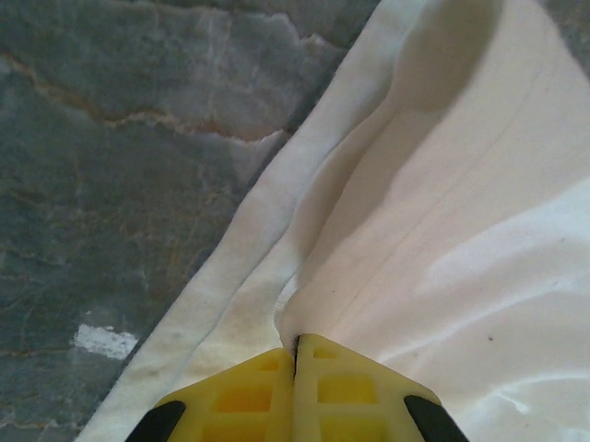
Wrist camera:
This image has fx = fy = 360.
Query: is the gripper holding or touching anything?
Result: Its closed fingertips appear to be pinching a fold of the white fabric.
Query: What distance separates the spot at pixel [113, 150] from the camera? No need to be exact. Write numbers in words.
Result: Seven centimetres.
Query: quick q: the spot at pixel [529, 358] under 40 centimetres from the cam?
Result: Yes.
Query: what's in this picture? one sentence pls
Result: A wrist-camera view of yellow gripper fingers at a piece of creased white fabric lying on a dark grey-green stone-patterned surface.
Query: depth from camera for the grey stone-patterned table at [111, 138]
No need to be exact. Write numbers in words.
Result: Seven centimetres.
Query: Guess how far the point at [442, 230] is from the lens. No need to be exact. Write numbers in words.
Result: Eleven centimetres.
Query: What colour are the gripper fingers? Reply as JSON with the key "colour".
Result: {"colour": "yellow"}
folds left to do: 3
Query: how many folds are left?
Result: 3 folds
